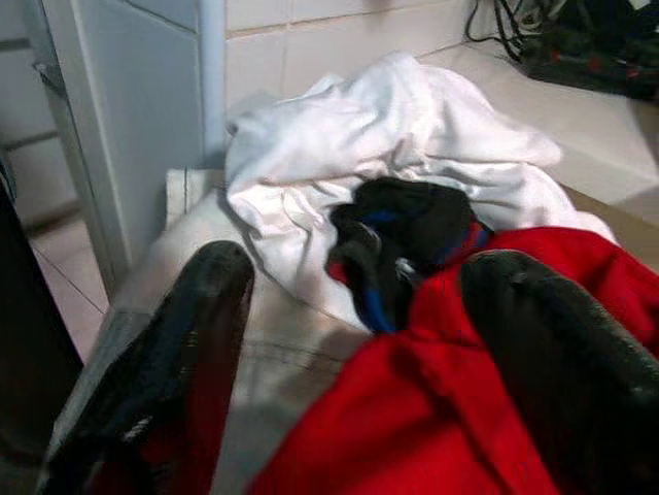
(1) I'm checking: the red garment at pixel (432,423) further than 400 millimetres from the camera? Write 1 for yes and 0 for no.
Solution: 0
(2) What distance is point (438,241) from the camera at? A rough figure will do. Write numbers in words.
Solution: Two hundred nine millimetres.
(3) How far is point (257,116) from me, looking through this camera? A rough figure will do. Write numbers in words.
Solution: Two hundred eleven millimetres.
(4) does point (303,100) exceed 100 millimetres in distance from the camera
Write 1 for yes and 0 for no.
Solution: 1
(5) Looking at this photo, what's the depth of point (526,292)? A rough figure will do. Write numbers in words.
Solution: Seventy-eight millimetres.
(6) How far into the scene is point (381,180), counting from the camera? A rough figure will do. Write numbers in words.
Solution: Two hundred twenty-five millimetres.
